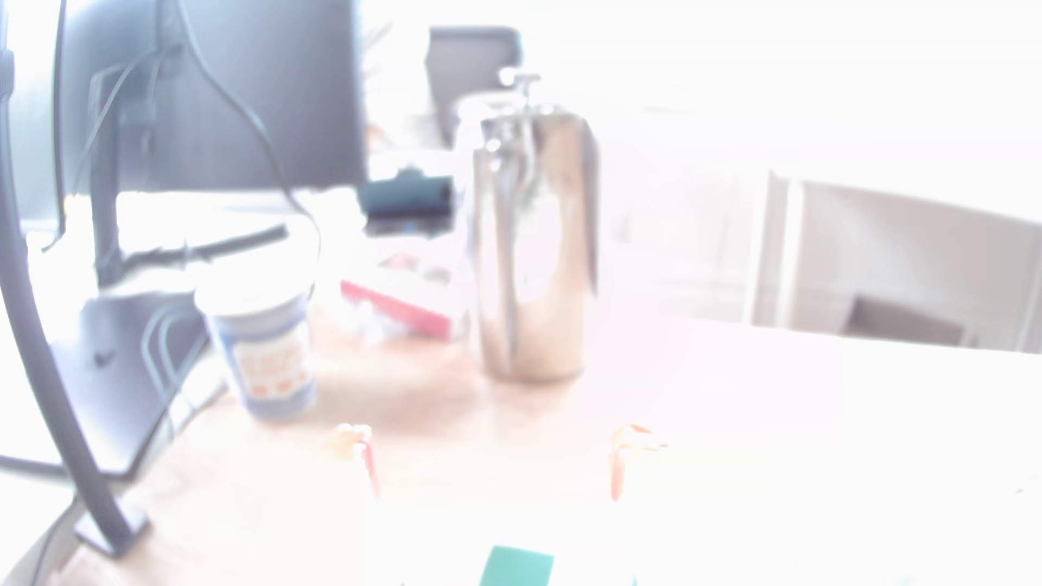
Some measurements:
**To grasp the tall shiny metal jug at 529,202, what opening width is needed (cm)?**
About 8.7 cm

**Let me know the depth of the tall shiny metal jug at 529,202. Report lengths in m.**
About 0.429 m

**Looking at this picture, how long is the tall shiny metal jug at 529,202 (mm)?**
About 219 mm

